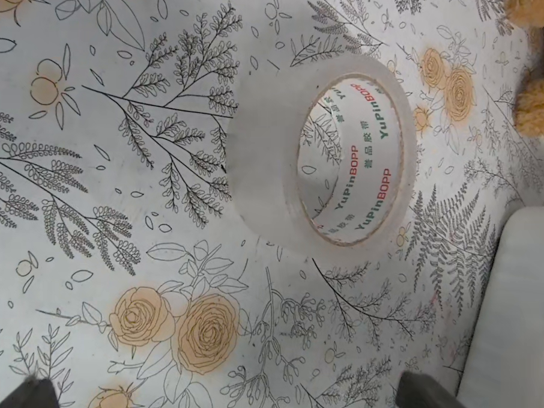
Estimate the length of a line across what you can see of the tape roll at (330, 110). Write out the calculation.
True size ≈ 10.5 cm
Opposite edges: (227, 174), (415, 151)
Size in pixels = sqrt((415 - 227)^2 + (174 - 151)^2) = 189 px
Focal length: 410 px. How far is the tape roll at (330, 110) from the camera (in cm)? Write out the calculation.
Depth = focal length * true size / size in pixels = 410 * 10.5 / 189 = 22.8 cm
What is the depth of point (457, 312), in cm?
34.3
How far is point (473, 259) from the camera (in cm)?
35.2
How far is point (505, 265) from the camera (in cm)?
35.4
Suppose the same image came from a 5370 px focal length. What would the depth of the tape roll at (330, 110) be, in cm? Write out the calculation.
Depth = focal length * true size / size in pixels = 5370 * 10.5 / 189 = 298.3 cm
